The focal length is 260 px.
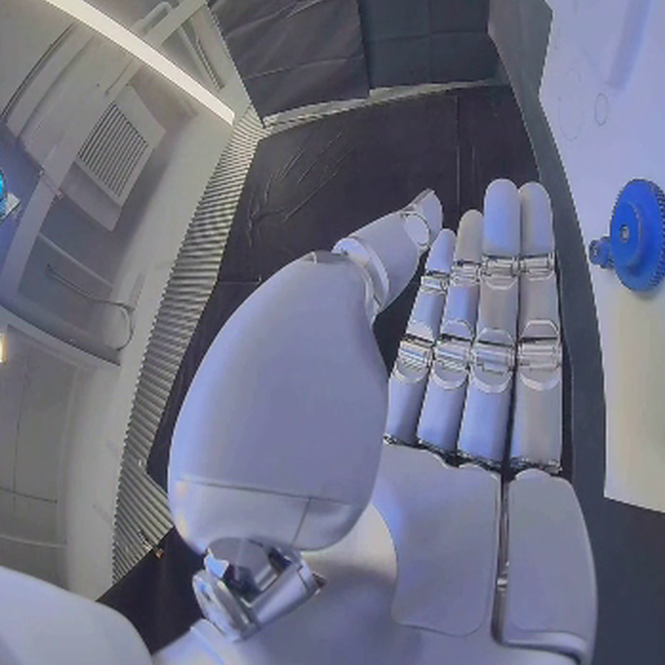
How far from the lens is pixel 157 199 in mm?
1616

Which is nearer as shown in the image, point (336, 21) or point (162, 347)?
point (336, 21)

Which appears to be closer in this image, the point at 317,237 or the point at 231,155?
the point at 317,237

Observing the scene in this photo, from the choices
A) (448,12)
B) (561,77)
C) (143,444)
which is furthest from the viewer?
(143,444)

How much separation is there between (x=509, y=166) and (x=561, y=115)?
0.610m

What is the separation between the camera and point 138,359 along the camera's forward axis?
1155 millimetres

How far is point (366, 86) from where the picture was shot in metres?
1.024

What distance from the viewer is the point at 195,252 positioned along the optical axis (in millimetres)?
1247

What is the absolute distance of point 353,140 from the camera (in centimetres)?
99.4

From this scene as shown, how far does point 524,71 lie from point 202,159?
199.7cm

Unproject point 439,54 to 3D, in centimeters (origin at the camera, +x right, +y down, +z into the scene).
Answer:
(44.1, -96.1, 78.4)

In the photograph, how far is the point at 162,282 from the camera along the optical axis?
126.8 cm

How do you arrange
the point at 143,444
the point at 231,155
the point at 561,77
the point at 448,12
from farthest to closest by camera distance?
the point at 231,155
the point at 143,444
the point at 448,12
the point at 561,77

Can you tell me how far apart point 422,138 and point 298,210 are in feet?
1.793

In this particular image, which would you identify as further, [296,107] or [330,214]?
[296,107]

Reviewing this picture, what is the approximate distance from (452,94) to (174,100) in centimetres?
232.5

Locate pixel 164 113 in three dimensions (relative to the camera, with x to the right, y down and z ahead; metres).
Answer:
(-1.512, -1.443, 1.663)

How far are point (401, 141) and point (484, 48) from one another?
1.765ft

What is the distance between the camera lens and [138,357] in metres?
1.158

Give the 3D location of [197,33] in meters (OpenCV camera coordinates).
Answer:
(-1.349, -2.126, 1.564)

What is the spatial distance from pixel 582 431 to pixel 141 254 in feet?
6.678

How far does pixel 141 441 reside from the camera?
0.980 m

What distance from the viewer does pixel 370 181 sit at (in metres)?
0.876
